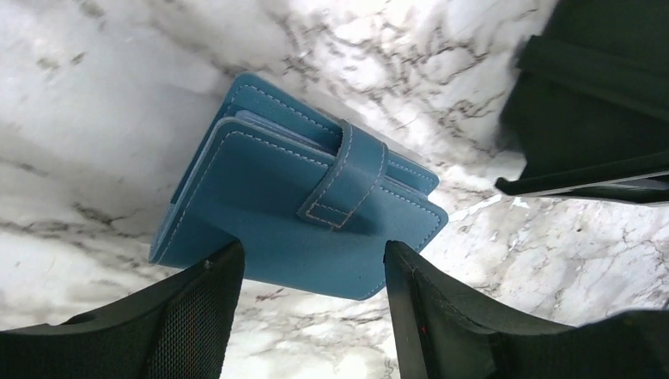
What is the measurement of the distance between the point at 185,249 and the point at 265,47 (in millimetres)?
76

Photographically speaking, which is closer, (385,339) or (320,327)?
(320,327)

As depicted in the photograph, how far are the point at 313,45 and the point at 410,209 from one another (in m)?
0.073

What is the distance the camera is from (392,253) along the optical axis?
0.133 metres

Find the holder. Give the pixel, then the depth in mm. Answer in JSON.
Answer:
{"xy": [255, 200], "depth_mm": 128}

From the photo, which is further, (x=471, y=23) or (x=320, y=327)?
(x=320, y=327)

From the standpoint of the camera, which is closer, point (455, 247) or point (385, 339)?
point (455, 247)

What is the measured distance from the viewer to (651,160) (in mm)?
121

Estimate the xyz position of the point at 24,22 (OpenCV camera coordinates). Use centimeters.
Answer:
(-8.4, -4.5, 10.0)

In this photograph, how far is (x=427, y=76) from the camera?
15.5cm

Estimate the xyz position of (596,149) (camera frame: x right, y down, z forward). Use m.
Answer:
(0.097, -0.015, 0.139)

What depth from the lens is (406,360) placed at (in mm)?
108

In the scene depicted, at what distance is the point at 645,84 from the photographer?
0.411 ft

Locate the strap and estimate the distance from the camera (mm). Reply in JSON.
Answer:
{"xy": [343, 174], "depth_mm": 126}

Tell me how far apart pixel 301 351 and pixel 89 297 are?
0.401 feet

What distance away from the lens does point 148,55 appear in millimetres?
115

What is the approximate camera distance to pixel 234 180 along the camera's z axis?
121mm

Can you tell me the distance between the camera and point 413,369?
3.93 inches
